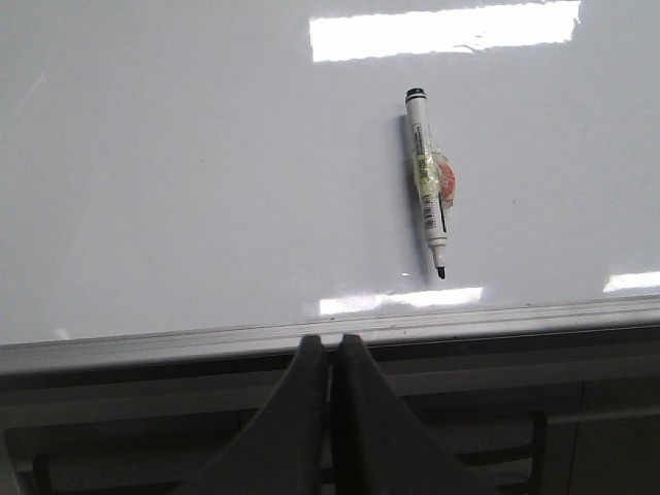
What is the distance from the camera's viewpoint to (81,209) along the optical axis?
1.134 feet

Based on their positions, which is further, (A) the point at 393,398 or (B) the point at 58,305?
(B) the point at 58,305

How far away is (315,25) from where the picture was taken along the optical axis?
0.392 m

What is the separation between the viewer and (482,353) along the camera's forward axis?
35.2 centimetres

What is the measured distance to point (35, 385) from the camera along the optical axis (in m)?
0.333

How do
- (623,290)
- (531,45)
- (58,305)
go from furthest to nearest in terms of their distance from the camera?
(531,45) > (623,290) > (58,305)

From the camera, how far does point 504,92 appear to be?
0.389m

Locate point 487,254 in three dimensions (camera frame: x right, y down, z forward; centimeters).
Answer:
(11.1, 1.9, 36.0)

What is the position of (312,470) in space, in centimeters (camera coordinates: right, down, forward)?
(-0.2, 3.1, 6.5)

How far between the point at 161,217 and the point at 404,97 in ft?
0.646

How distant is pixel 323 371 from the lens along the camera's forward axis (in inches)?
3.68

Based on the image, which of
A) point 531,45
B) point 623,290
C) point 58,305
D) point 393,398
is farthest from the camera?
point 531,45

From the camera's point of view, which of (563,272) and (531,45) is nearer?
(563,272)

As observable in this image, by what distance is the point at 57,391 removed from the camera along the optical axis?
33.8 centimetres

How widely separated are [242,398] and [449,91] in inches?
10.65

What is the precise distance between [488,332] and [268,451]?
0.978 feet

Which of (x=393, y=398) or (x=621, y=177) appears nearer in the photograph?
(x=393, y=398)

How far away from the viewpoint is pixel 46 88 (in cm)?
36.4

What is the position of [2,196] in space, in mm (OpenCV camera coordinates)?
(-219, -20, 344)

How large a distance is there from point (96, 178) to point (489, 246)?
0.909 feet

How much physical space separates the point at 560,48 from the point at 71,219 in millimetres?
381

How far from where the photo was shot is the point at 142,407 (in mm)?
352

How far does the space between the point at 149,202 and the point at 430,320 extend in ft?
0.685
